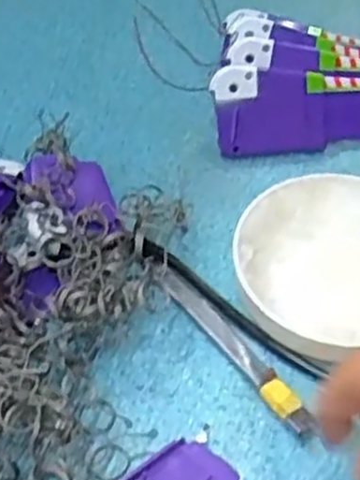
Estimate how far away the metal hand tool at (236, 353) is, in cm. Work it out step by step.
Edges: (162, 273), (312, 432)
True size across the line of sight ≈ 10.9 cm
Size in the image = sqrt((312 - 162)^2 + (432 - 273)^2) = 219 px
Focal length ≈ 730 px
Depth = focal length * true size / size in the image = 730 * 10.9 / 219 = 36.3 cm
